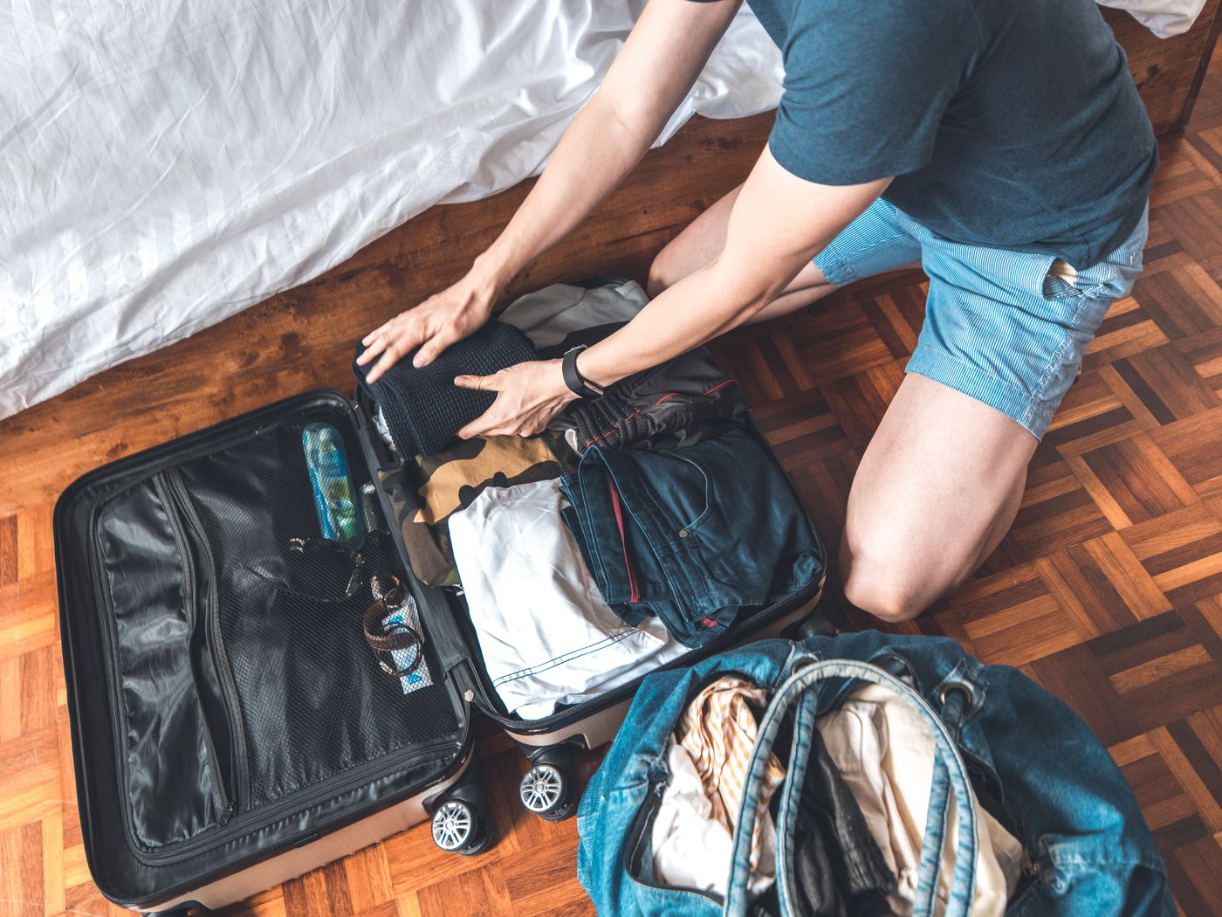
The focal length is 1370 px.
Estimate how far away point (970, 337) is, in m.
1.752
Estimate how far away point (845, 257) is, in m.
1.947
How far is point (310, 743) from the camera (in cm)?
170.8
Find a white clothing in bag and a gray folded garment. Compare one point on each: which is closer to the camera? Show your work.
White clothing in bag: pixel (543, 605), depth ≈ 166.3 cm
Gray folded garment: pixel (572, 309), depth ≈ 195.2 cm
Depths: 166.3 < 195.2
Answer: white clothing in bag
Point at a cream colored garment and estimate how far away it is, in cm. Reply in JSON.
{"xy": [730, 751], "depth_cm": 153.4}
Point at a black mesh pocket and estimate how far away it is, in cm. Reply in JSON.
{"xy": [298, 623], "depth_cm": 177.0}
